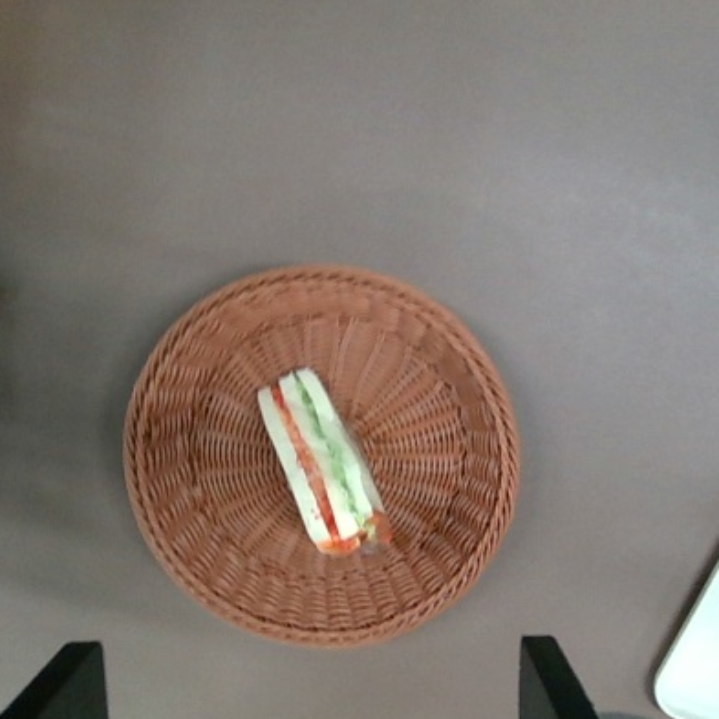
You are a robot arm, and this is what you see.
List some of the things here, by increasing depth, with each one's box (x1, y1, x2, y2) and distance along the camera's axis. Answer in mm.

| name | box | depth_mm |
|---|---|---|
| sandwich | [258, 368, 392, 556] | 473 |
| brown wicker basket | [124, 267, 520, 646] | 558 |

